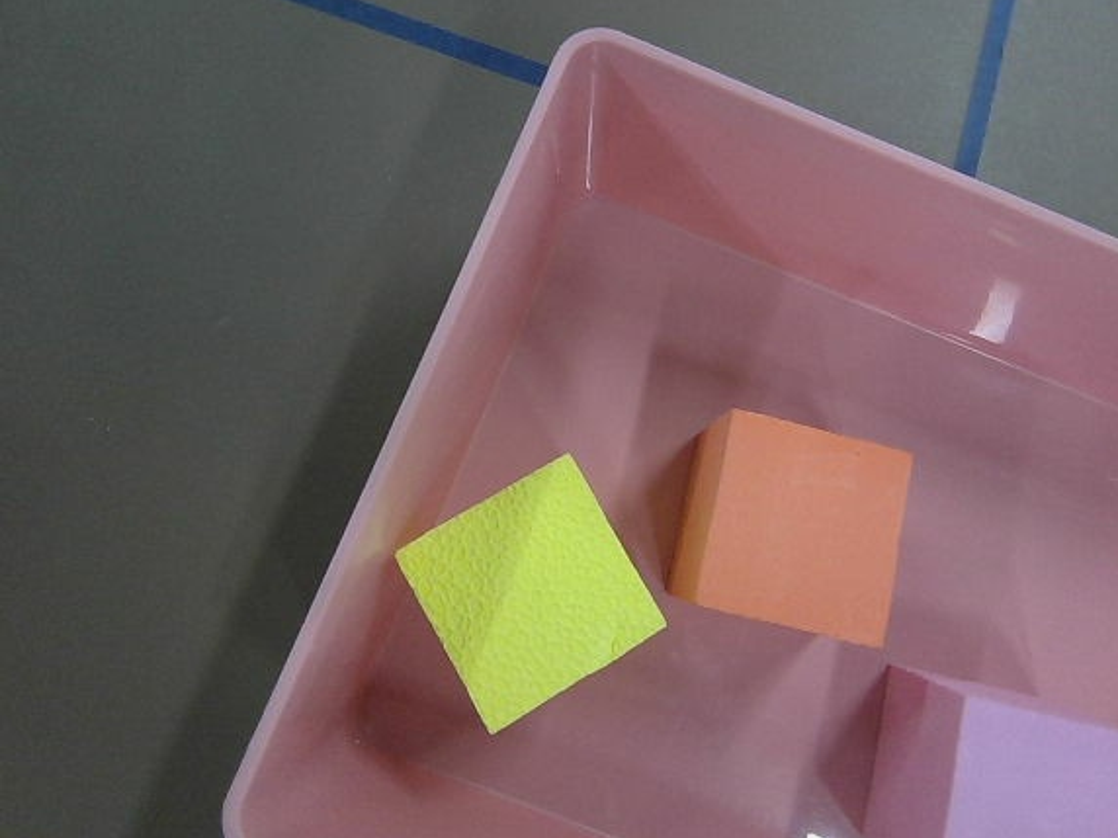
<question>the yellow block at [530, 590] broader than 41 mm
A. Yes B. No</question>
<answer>A.</answer>
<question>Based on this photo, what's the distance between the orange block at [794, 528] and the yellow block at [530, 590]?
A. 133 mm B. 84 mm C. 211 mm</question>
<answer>B.</answer>
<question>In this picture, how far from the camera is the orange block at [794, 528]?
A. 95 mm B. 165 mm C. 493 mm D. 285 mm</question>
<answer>D.</answer>
